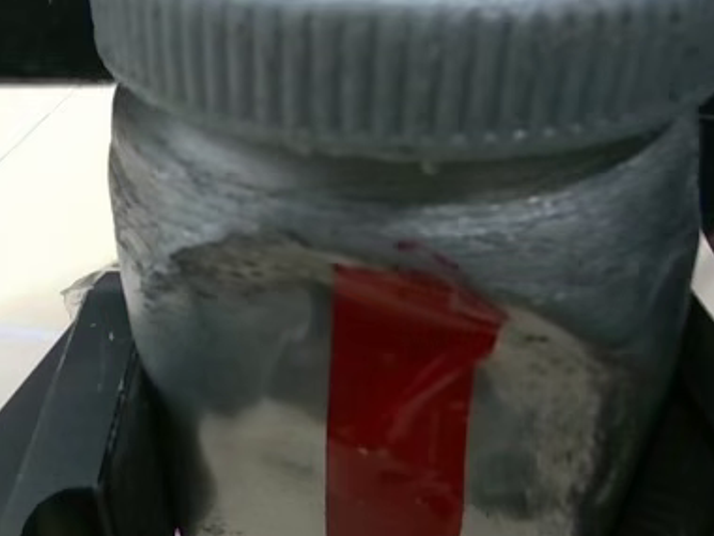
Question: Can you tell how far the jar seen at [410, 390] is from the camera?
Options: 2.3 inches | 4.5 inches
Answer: 2.3 inches

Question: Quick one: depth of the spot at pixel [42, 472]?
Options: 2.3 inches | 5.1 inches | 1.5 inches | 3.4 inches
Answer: 2.3 inches

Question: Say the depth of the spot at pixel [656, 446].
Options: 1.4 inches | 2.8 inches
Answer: 2.8 inches

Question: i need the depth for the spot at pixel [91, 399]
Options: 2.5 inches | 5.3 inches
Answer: 2.5 inches

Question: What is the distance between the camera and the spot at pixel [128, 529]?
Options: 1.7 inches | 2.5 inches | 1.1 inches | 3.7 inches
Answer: 2.5 inches

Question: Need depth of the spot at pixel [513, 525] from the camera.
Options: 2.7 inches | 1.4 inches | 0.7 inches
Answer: 2.7 inches

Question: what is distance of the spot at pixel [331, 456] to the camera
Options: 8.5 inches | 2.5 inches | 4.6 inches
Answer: 2.5 inches

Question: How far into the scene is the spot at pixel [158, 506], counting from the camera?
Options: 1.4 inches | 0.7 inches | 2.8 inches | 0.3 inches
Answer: 2.8 inches

